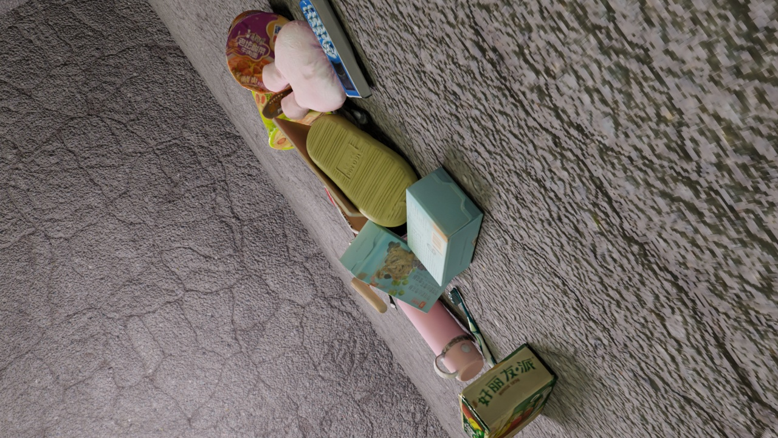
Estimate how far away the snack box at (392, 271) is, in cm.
79.8
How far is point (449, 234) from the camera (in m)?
0.640
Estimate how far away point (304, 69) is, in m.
0.702
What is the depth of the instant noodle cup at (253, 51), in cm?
80.9
